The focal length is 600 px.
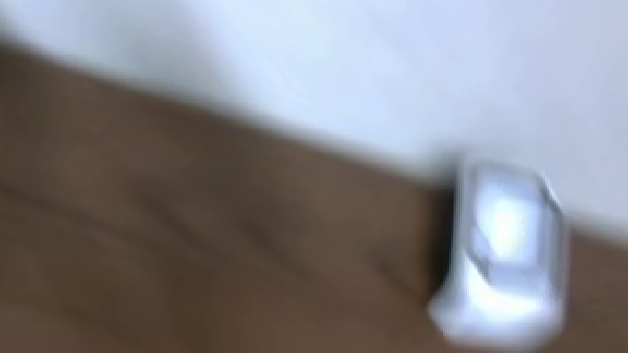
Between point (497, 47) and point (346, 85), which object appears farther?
point (346, 85)

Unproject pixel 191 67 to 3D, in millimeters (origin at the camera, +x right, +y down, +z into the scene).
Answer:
(-102, -90, 505)

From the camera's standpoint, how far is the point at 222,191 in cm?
48.5

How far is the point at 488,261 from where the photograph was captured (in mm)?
456

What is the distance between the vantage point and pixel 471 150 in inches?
21.60

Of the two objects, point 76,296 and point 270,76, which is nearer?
point 76,296

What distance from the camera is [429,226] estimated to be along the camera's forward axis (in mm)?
537

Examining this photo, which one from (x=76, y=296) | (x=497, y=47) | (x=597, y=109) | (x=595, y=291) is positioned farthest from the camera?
(x=595, y=291)

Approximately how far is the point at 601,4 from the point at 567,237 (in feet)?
0.85

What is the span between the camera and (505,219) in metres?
0.47

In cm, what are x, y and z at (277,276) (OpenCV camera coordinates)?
(-2.7, 7.7, 46.4)

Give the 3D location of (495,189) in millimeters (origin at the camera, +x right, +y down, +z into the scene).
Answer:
(145, 10, 472)

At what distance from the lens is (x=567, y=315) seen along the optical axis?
53.9 cm

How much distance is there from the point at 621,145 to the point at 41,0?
1.616ft

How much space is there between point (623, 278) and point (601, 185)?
10.0 centimetres

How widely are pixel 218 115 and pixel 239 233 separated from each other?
0.368ft

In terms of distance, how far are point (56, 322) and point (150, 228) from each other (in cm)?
9.2

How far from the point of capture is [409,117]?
522 millimetres

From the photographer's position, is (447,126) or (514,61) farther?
(447,126)

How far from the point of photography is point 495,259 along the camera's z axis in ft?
1.51

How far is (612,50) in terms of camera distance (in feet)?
1.44

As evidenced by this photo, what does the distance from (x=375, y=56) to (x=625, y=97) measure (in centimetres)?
20.2

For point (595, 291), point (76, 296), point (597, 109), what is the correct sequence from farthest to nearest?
point (595, 291) → point (597, 109) → point (76, 296)
